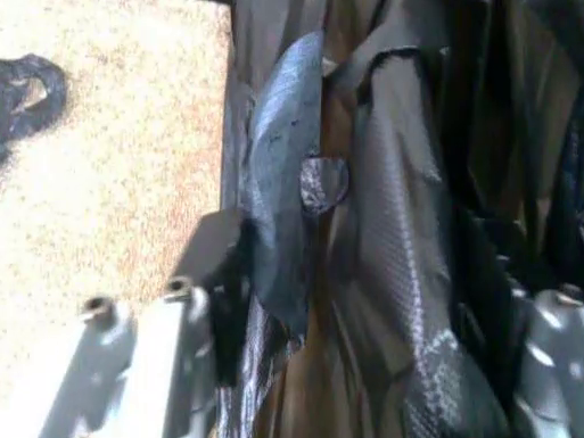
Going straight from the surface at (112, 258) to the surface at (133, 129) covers 90 millimetres.
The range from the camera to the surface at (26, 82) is 330 millimetres.
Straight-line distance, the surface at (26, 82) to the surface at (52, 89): 20 millimetres.
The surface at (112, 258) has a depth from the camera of 312 millimetres.
